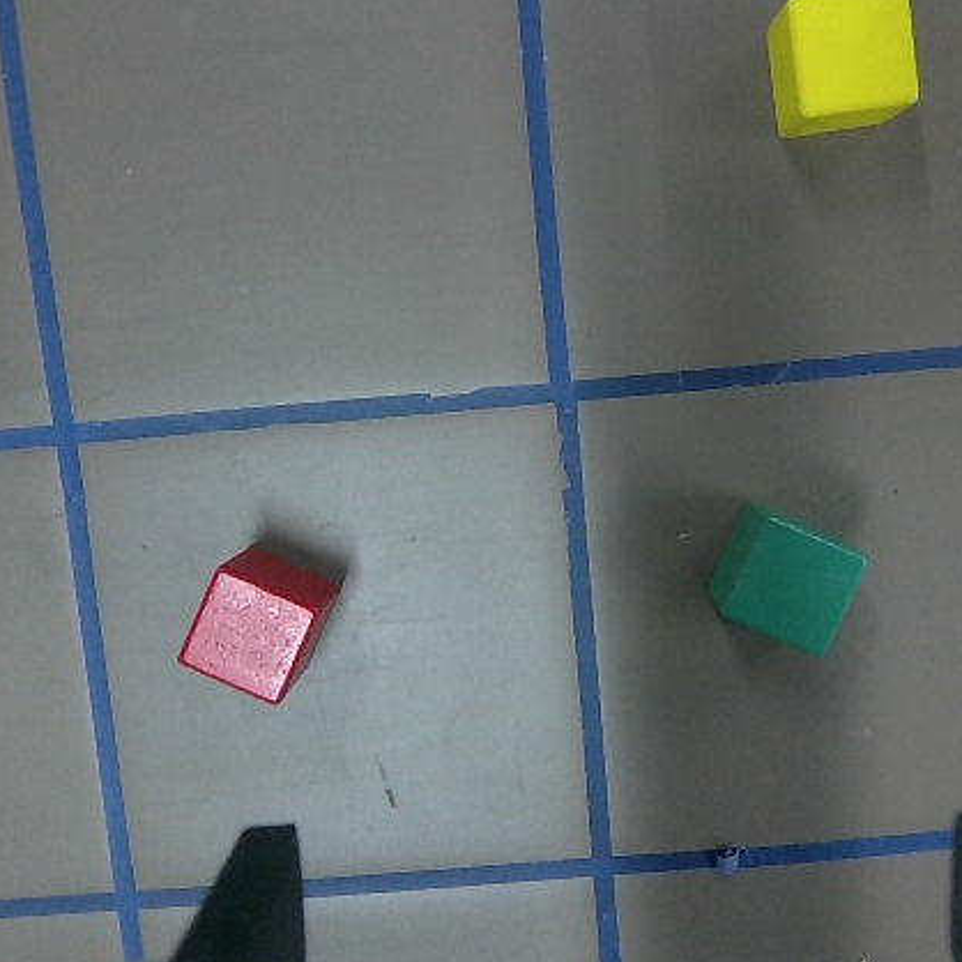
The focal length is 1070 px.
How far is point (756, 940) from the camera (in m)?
0.54
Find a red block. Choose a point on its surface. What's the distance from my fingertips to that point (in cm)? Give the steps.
Where the fingertips would meet: pixel (618, 842), depth ~ 16.0 cm
Red block: pixel (265, 606), depth ~ 46.6 cm
Ahead = object depth - fingertip depth = 46.6 - 16.0 = 30.6 cm
Right of the fingertips ~ -13.0 cm
Down from the fingertips ~ 0.6 cm
Distance = sqrt(ahead**2 + right**2 + down**2) = sqrt(30.6**2 + (-13.0)**2 + 0.6**2) = 33.3 cm
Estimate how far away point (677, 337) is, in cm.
49.9
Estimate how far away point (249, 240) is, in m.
0.50
